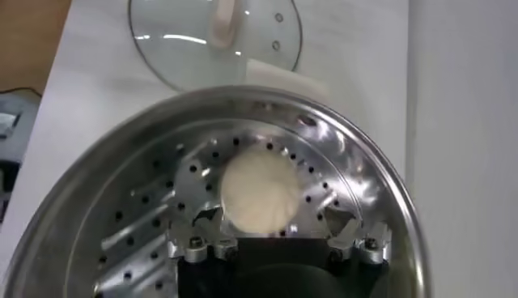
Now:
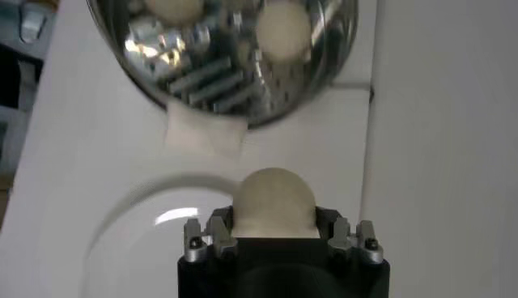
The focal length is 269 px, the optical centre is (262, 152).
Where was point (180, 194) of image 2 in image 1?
out of view
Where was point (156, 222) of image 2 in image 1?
out of view
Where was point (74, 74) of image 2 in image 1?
hidden
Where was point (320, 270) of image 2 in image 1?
on the gripper
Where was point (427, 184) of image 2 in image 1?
out of view
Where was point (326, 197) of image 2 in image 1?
out of view
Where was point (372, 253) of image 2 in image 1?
on the gripper
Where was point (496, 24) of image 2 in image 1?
out of view
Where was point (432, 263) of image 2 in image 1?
out of view
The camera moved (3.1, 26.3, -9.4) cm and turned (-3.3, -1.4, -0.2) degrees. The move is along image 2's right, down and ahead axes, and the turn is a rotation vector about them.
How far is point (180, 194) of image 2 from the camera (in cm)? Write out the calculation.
Same point in image 1: out of view, so can't triangulate
Estimated depth ≈ 43.7 cm
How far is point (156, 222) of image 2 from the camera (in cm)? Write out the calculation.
Same point in image 1: out of view, so can't triangulate
Estimated depth ≈ 43.1 cm
